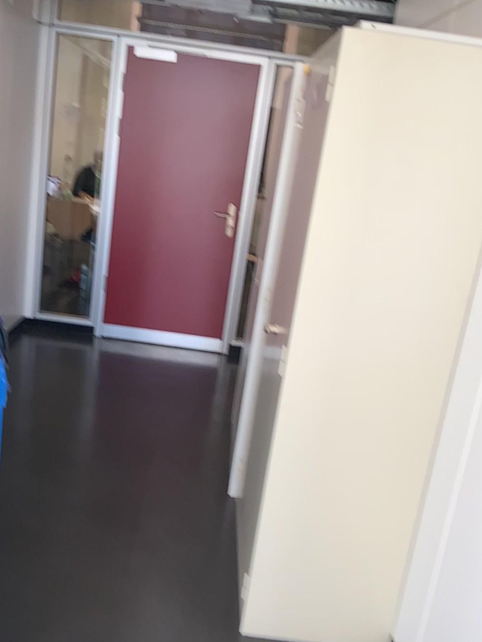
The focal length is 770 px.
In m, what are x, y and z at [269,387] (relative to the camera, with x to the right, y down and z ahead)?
(0.09, 0.22, 2.52)

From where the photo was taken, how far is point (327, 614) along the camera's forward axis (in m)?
2.53

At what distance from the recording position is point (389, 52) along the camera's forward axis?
84.0 inches

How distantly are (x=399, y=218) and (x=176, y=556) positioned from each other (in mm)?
1558

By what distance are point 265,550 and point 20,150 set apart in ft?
11.0

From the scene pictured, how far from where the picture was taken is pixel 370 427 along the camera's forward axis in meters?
2.38

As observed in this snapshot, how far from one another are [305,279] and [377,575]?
1019mm

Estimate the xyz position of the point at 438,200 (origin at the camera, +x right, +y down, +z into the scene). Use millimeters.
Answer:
(561, -340, 2226)

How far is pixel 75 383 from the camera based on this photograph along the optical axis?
4.67m

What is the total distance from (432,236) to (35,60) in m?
3.43

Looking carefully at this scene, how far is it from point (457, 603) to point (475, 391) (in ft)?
1.86

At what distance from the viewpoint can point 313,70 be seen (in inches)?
96.2

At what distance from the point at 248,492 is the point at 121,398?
1.72 m

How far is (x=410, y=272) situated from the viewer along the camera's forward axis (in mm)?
2275

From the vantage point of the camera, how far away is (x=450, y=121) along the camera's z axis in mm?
2177

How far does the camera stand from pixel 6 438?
3751 millimetres

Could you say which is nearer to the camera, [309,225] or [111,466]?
[309,225]

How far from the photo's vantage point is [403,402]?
2365 millimetres

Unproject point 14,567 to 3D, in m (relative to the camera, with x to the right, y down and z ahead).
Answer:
(-0.82, 0.89, 2.68)
